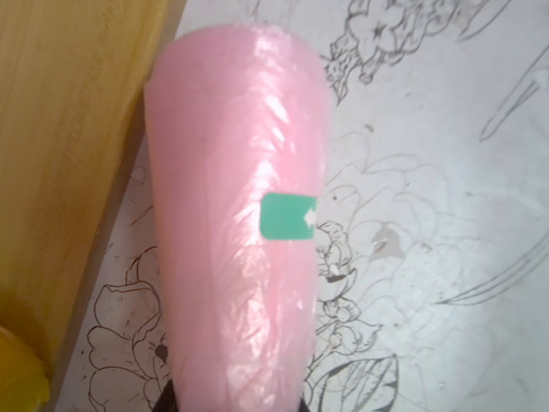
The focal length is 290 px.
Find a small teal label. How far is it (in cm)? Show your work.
Position in the image: (285, 215)
Edges: (286, 240), (289, 194)
Span in pixels = sqrt((289 - 286)^2 + (240 - 194)^2) = 46 px
Real span ≈ 1.1 cm
Depth = focal length * real span / span in pixels = 290 * 1.1 / 46 = 6.9 cm
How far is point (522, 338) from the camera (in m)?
0.106
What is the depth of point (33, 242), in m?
0.131
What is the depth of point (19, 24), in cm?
12.3
